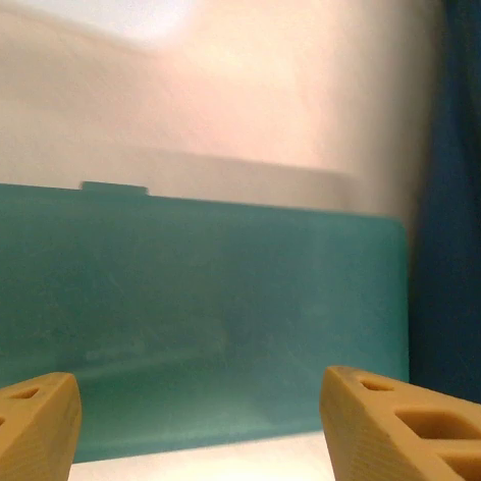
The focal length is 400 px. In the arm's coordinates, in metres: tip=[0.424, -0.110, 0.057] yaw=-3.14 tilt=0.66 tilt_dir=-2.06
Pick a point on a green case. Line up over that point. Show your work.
Green case: at (136, 306)
Where the gripper would land: (161, 363)
Gap right in the image ≈ -0.009 m
Gap up in the image ≈ 0.018 m
Image right, in the arm's axes = (cos(yaw), sin(yaw)) = (cos(-3.14), sin(-3.14)) = (-1.000, -0.002)
Image up, in the arm's axes = (-sin(yaw), cos(yaw)) = (0.002, -1.000)
Move = gap right × image right + gap up × image up = -0.009 × (-1.000, -0.002) + 0.018 × (0.002, -1.000) = (0.009, -0.018) m
New position = tip + move = (0.424, -0.110) + (0.009, -0.018) = (0.433, -0.128) m
Distance to move = √(0.009² + (-0.018)²) = 0.02012 m
Already lined up (within 0.02 m)? 0.02012 ≥ 0.02, so no
